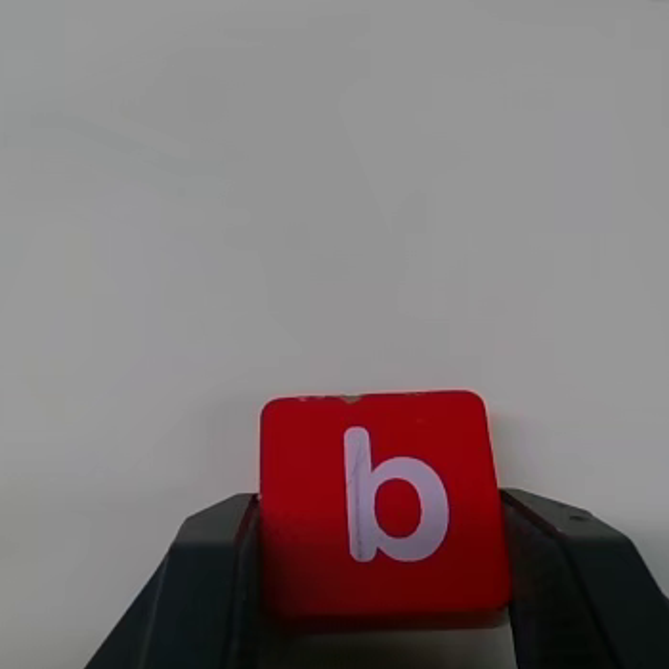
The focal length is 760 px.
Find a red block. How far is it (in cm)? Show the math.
Location: (379, 499)
Opposite edges: (260, 514), (498, 508)
Apparent size = √((498 - 260)² + (514 - 508)²) = 238 px
Physical size ≈ 3.0 cm
Depth = focal length · physical size / apparent size = 760 · 3.0 / 238 = 9.6 cm
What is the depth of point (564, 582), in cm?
7.3
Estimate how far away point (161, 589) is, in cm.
7.1
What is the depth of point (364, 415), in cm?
9.8
